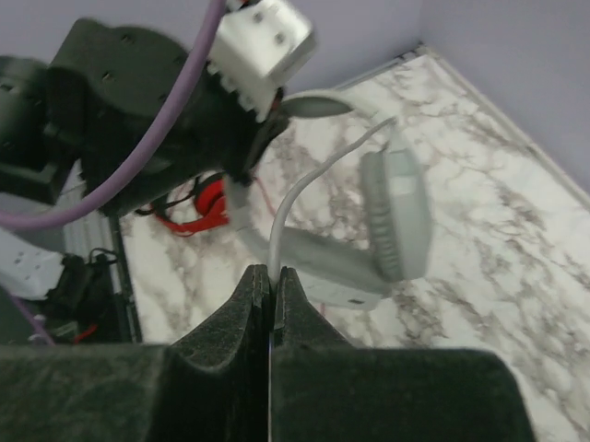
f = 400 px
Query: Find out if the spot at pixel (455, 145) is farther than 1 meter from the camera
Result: no
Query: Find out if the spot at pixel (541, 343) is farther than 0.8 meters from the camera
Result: no
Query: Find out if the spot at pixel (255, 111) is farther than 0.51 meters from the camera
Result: no
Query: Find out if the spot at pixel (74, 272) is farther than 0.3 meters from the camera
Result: yes
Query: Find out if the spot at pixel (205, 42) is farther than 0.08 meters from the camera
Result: yes
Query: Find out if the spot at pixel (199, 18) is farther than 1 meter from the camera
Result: no
